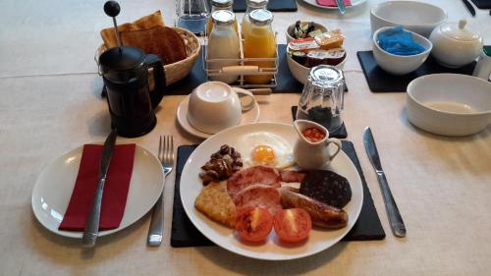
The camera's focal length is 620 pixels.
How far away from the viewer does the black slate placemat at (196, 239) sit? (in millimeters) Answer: 898 millimeters.
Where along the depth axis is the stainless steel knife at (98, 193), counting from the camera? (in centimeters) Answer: 93.3 centimeters.
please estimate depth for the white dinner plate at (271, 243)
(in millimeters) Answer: 873 millimeters.
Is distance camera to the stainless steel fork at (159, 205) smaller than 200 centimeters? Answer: Yes.
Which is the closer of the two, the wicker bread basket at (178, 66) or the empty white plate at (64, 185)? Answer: The empty white plate.
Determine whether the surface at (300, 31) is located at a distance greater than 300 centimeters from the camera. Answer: No.
